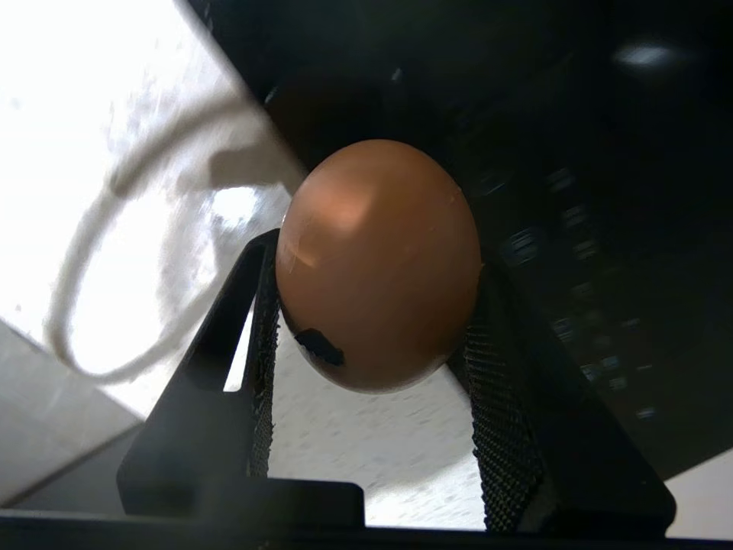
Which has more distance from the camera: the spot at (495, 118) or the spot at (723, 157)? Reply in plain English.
Of the two, the spot at (723, 157) and the spot at (495, 118), the farther is the spot at (723, 157).

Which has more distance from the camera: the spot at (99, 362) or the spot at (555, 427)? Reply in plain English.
Of the two, the spot at (555, 427) and the spot at (99, 362), the farther is the spot at (99, 362).

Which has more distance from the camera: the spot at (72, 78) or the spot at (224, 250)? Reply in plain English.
Of the two, the spot at (224, 250) and the spot at (72, 78), the farther is the spot at (224, 250).

